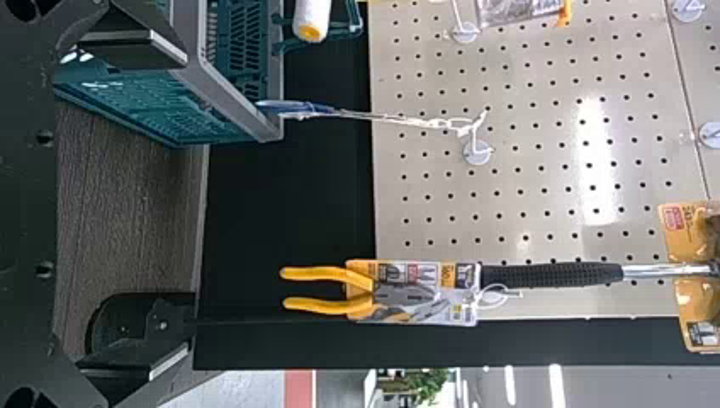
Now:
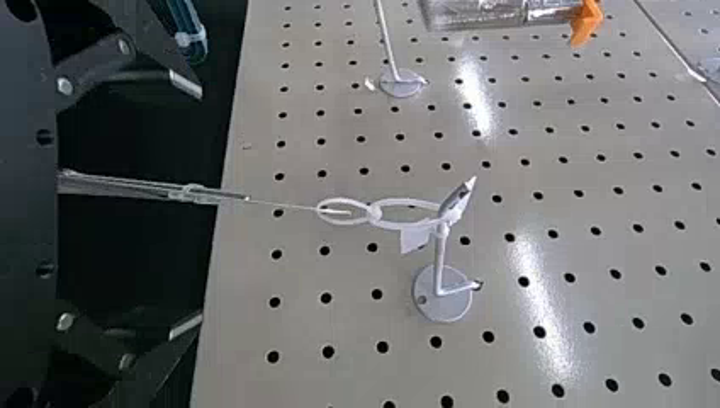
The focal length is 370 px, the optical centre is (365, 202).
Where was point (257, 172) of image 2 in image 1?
[387, 95]
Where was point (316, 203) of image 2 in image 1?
[419, 111]
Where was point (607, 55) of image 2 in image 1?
[607, 1]
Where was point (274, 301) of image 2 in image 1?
[402, 156]
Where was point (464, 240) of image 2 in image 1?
[489, 128]
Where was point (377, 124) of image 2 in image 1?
[450, 63]
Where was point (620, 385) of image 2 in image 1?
[548, 190]
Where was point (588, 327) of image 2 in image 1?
[540, 168]
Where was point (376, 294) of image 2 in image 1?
[446, 153]
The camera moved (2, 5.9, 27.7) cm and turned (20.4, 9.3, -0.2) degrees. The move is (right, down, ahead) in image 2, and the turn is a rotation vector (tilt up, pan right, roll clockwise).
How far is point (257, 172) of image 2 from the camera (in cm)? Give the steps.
Match in image 1: (387, 95)
Lens distortion: small
Without the rotation = (387, 95) rotated by (-20.4, -9.3, 0.2) degrees = (327, 230)
Disparity in x = 327 - 257 = 70 px
Pixels from centre = 327 - 365 = -38 px
Depth = (focal length * move right - pixels from centre * move ahead) / disparity = (370 * 2 - (-38) * 27.7) / 70 = (740 - (-1052.6)) / 70 = 1792.6 / 70 = 25.6 cm
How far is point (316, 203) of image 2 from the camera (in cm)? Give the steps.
Match in image 1: (419, 111)
Lens distortion: small
Without the rotation = (419, 111) rotated by (-20.4, -9.3, 0.2) degrees = (357, 245)
Disparity in y = 245 - 203 = 42 px
Pixels from centre = 245 - 202 = 43 px
Depth = (focal length * move down - pixels from centre * move ahead) / disparity = (370 * 5.9 - 43 * 27.7) / 42 = (2183 - 1191.1) / 42 = 991.9 / 42 = 23.6 cm
